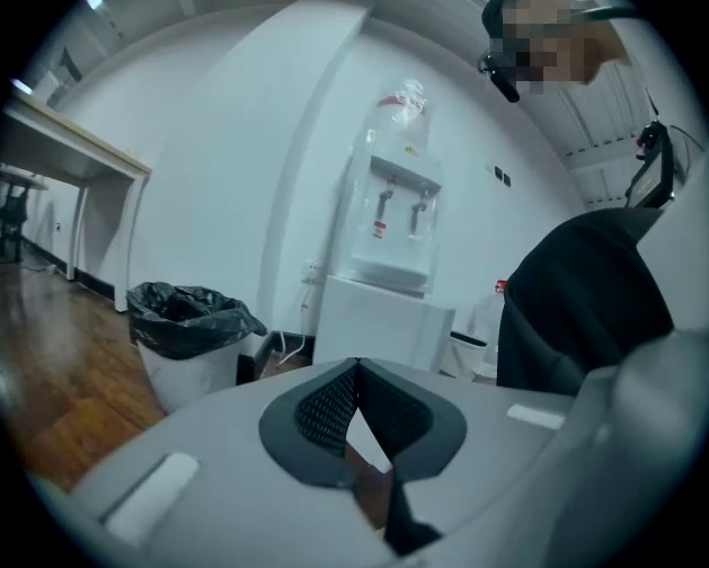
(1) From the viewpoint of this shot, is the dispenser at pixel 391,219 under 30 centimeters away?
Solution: no
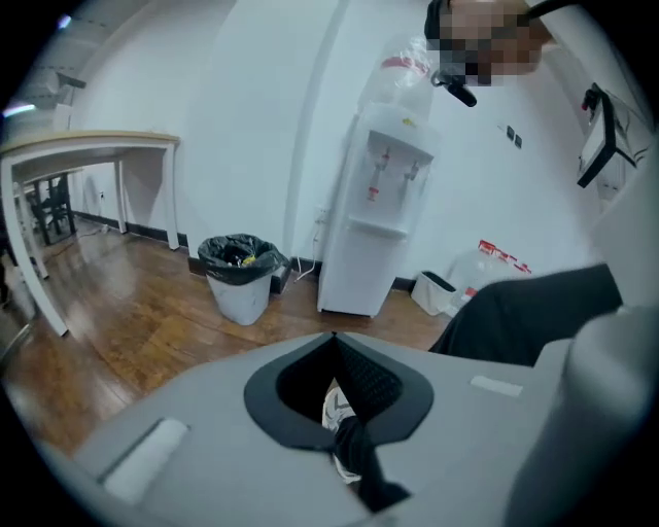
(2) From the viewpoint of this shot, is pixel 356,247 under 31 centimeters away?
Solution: no
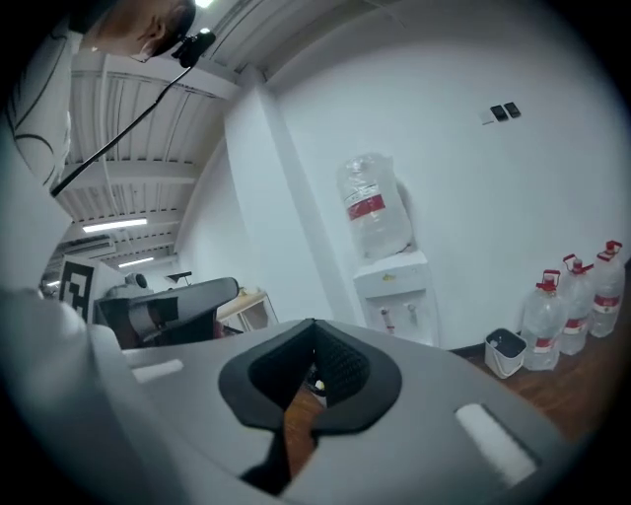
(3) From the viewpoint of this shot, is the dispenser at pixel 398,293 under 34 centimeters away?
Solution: no
